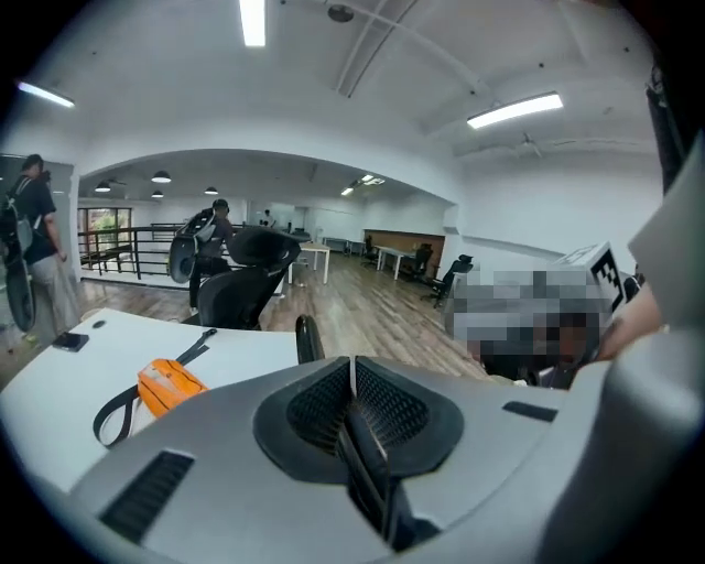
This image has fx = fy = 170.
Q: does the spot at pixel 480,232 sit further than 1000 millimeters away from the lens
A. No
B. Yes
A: B. Yes
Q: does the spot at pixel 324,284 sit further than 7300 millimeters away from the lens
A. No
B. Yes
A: A. No
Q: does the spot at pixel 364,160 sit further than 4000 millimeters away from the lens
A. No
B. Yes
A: A. No
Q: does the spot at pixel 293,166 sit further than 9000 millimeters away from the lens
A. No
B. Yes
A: A. No
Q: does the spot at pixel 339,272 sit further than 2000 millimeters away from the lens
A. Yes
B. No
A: A. Yes
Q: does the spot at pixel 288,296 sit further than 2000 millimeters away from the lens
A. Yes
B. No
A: A. Yes
